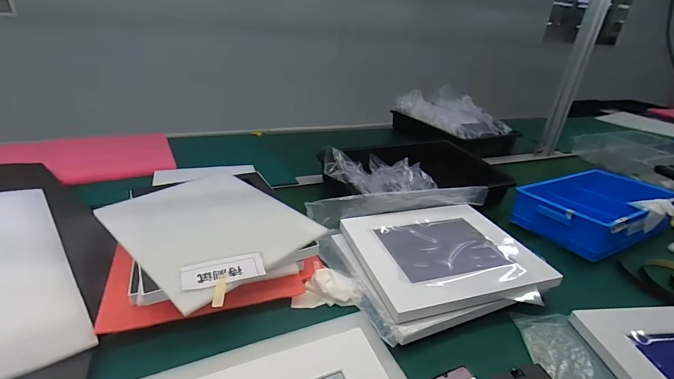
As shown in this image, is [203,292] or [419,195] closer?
[203,292]

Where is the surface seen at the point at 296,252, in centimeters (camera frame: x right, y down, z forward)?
(-6.1, 9.5, 52.5)

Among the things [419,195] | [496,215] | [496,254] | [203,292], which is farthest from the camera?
[496,215]

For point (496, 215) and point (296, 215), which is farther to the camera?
point (496, 215)

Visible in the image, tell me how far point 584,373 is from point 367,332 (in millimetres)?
295

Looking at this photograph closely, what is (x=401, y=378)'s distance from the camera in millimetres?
429

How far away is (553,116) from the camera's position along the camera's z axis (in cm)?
112.9

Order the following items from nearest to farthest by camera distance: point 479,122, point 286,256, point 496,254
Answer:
point 286,256, point 496,254, point 479,122

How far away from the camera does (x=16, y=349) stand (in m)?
0.404

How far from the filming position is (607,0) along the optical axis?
3.124 ft

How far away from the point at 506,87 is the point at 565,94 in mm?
193

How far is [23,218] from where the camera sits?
59.0cm

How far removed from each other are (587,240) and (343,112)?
126.2cm

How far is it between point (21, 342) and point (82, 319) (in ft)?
0.198

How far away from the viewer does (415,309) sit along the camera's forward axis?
48.9 centimetres

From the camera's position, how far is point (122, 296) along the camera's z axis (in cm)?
47.3

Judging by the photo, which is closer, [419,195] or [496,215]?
[419,195]

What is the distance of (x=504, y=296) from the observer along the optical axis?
20.10 inches

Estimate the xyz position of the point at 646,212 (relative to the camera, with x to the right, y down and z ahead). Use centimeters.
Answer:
(60.2, 4.5, 67.1)

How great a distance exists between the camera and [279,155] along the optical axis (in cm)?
148.5

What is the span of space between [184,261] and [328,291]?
21.6cm

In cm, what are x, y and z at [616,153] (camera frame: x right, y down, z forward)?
(84.3, -10.9, 104.1)

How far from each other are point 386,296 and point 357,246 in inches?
4.67
